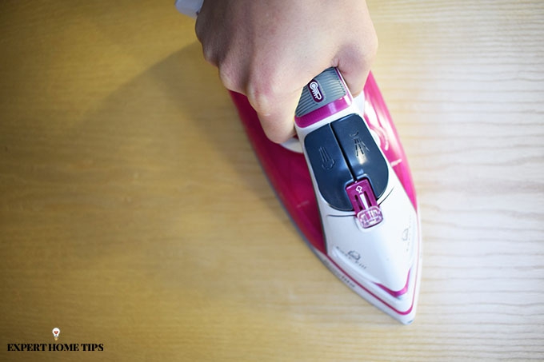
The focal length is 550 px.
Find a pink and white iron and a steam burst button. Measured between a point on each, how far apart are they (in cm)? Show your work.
Pink and white iron: pixel (349, 190), depth ≈ 35.5 cm
Steam burst button: pixel (329, 167), depth ≈ 35.7 cm
Difference in the image plane ≈ 2.0 cm
Depth difference = 35.7 - 35.5 = 0.2 cm
Total distance = sqrt(difference in the image plane^2 + depth difference^2) = sqrt(2.0^2 + 0.2^2) = 2.0 cm
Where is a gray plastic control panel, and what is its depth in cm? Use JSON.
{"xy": [345, 160], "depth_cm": 35.5}
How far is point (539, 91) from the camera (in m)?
0.45
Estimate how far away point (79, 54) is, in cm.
50.2
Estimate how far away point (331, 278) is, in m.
0.43
